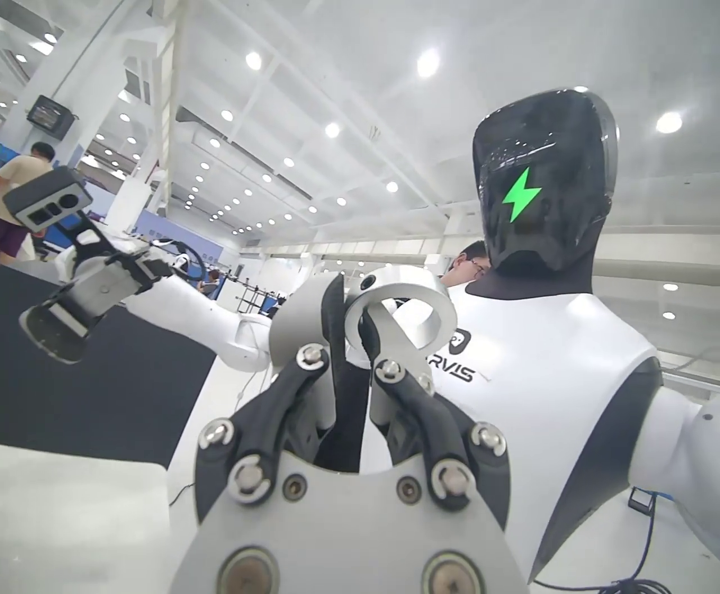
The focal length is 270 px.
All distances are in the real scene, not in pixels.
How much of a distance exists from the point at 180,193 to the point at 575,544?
33.389 feet

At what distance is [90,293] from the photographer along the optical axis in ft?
0.872

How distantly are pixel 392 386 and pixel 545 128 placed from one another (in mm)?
370

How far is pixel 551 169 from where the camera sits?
29.8 cm

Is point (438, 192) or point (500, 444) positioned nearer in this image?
point (500, 444)

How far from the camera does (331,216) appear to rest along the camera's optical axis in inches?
327.18

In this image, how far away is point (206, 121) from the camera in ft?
20.148

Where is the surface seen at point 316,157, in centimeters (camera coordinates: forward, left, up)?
(623.4, 81.3, 337.6)

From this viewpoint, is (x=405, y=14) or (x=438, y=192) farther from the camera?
(x=438, y=192)

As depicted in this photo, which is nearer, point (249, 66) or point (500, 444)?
point (500, 444)

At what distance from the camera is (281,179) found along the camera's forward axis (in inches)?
300.96

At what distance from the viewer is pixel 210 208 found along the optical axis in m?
7.984

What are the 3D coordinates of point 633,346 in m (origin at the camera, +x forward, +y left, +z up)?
(0.225, -0.254, -0.041)

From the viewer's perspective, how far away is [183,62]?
4784 millimetres

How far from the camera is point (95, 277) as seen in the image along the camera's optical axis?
0.872ft

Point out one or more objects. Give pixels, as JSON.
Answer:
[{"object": "silver metal ring", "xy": [404, 279]}]

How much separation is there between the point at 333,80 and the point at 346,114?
1.954 feet

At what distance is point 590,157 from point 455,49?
183.85 inches
